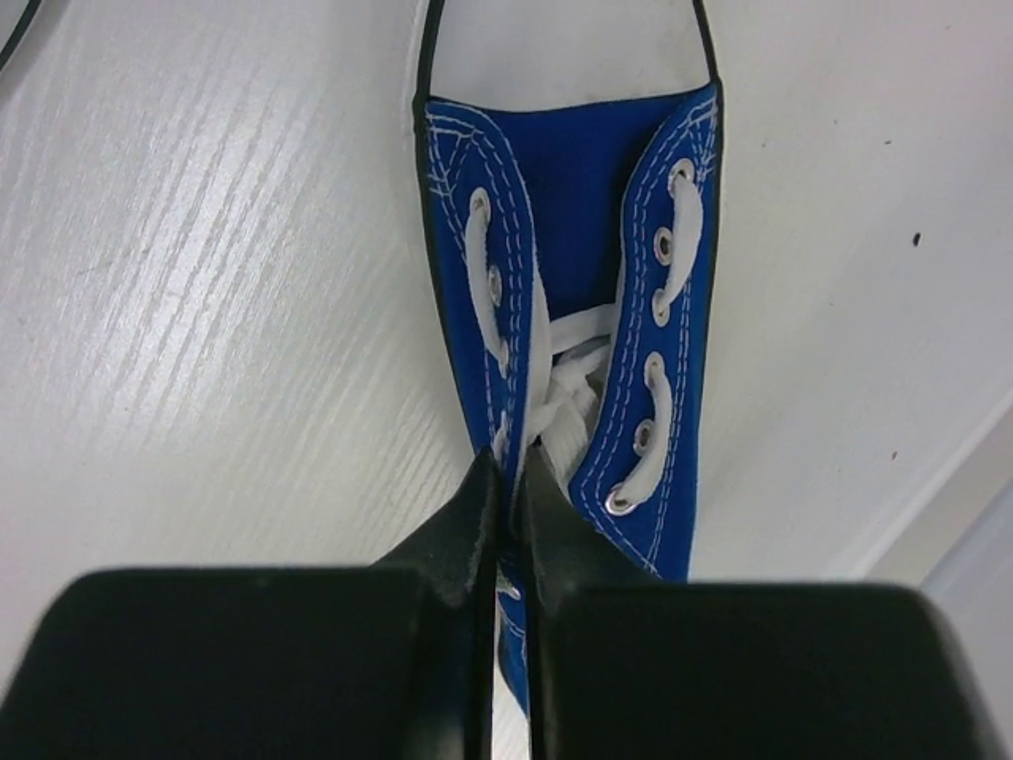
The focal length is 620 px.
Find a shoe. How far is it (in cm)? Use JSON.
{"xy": [567, 114], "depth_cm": 14.3}
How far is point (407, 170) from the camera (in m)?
0.172
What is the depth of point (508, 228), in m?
0.140
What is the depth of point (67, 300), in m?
0.161
